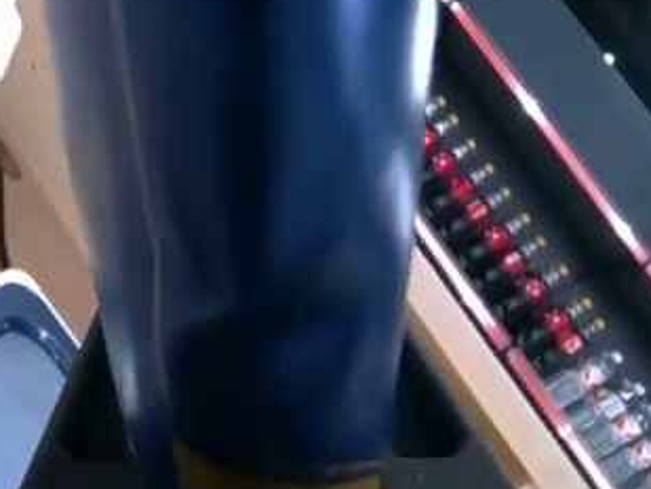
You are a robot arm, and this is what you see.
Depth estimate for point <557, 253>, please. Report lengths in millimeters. Seen from the camera, point <557, 253> lies at a depth of 2029 millimeters.
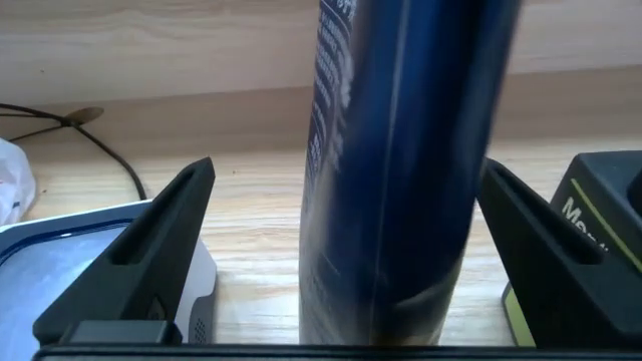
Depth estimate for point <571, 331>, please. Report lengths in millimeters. Seen from the camera, point <571, 331> lies at a depth of 71 millimeters.
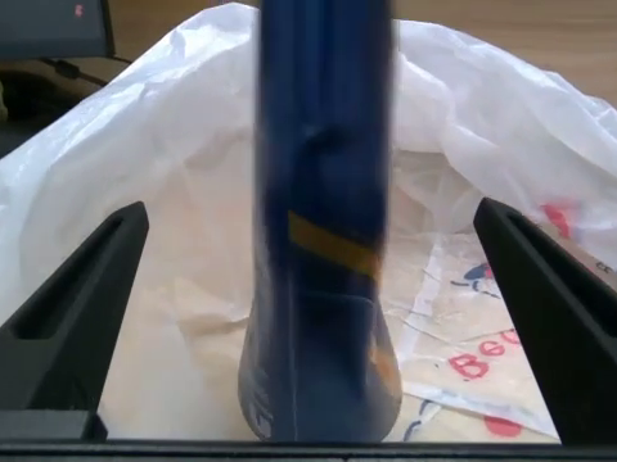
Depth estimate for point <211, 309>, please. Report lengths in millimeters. Seen from the camera, point <211, 309> lies at a depth of 196 millimeters.
